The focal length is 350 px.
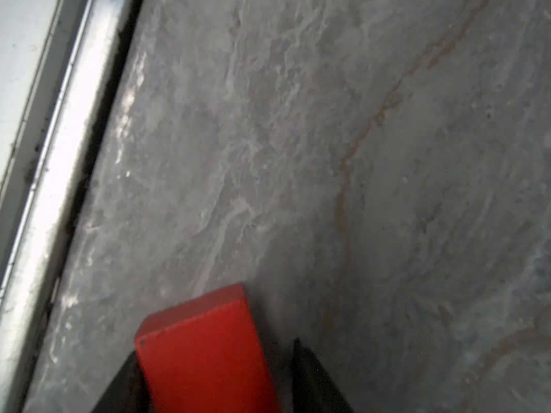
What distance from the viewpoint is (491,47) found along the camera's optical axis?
110 mm

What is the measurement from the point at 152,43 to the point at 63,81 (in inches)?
1.06

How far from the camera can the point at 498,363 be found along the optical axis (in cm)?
11.5

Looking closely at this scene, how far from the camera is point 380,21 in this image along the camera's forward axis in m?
0.103

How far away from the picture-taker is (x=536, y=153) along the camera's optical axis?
114mm

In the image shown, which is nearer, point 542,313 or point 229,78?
point 229,78

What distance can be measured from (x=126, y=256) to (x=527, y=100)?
0.125m

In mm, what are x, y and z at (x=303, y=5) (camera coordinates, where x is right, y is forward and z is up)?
(8, 98, 55)

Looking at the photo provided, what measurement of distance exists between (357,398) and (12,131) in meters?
0.118

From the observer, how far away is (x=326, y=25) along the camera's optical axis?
0.327 ft

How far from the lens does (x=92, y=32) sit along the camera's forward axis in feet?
0.285

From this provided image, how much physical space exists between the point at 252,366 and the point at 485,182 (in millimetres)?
83

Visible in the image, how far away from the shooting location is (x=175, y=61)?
0.302 ft

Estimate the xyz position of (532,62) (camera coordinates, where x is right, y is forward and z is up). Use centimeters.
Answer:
(7.6, 11.3, 4.1)

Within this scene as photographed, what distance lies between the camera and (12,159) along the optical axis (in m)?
0.083

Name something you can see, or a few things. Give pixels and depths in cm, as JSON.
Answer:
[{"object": "red block", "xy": [210, 385], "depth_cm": 8.1}, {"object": "table", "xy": [440, 86], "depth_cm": 10.7}]

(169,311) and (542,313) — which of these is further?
(542,313)
